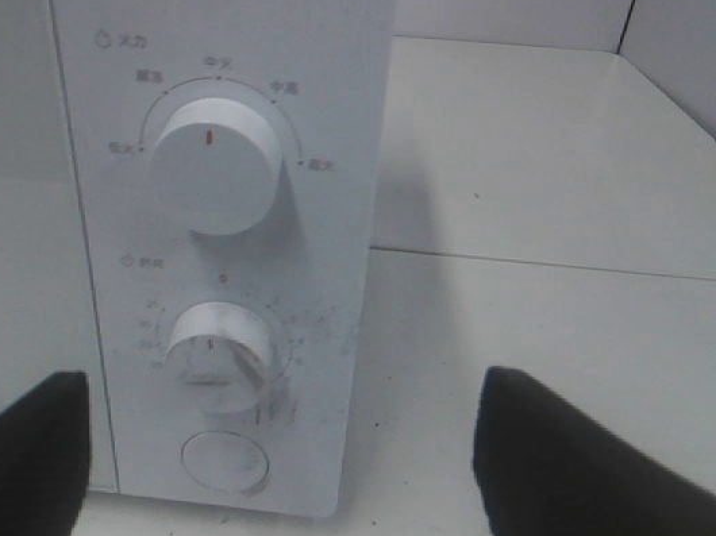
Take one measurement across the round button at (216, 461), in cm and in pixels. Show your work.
Physical span: about 3.5 cm
Endpoints: (181, 461), (266, 461)
Span in the image = 266 - 181 = 85 px
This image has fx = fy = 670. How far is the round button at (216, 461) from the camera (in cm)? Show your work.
Distance = focal length * physical span / span in the image = 670 * 3.5 / 85 = 27.6 cm
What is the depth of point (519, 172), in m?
0.64
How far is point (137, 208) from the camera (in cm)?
21.6
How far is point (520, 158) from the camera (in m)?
0.67
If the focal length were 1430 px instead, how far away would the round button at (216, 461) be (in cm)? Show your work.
Distance = focal length * physical span / span in the image = 1430 * 3.5 / 85 = 58.9 cm
